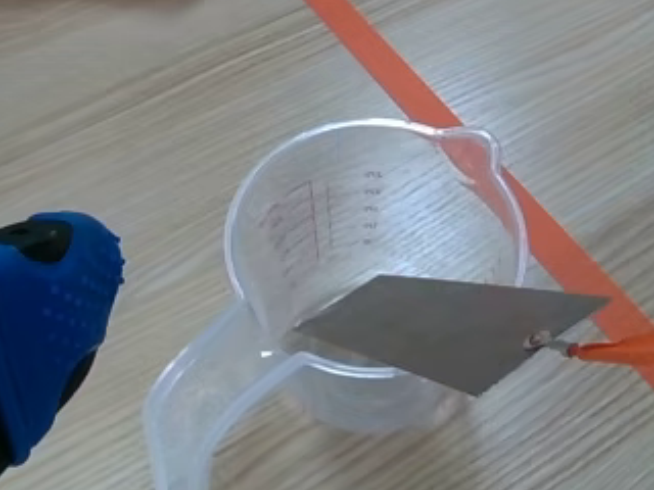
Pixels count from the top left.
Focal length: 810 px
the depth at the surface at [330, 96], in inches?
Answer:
Roughly 15.6 inches.
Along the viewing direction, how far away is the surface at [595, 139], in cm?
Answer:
Depth: 37.6 centimeters.
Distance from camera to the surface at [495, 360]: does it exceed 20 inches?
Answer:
No.
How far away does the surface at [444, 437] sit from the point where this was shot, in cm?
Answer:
It's roughly 30.1 centimeters from the lens.
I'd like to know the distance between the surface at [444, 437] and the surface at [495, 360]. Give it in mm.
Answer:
Close to 114 millimeters.
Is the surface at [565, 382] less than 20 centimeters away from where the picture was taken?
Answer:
No.
